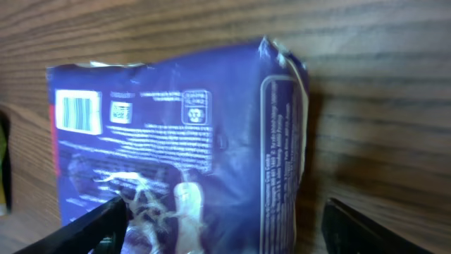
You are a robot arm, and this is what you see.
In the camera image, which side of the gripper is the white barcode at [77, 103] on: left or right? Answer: left
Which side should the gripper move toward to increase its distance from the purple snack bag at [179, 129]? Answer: right
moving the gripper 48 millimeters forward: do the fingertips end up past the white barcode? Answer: yep
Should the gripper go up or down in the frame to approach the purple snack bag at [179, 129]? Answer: up
